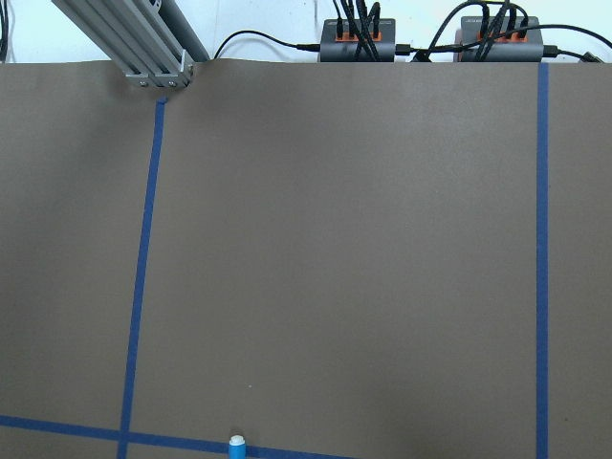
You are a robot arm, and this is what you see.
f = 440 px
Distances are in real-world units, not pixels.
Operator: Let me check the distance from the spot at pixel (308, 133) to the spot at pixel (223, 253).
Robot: approximately 6.1 inches
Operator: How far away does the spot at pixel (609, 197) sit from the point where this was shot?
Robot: approximately 16.5 inches
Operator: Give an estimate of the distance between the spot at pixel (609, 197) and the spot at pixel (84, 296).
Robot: approximately 21.1 inches
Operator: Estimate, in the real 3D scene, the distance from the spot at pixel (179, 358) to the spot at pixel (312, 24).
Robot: approximately 18.0 inches
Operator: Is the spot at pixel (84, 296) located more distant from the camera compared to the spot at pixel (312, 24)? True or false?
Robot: false
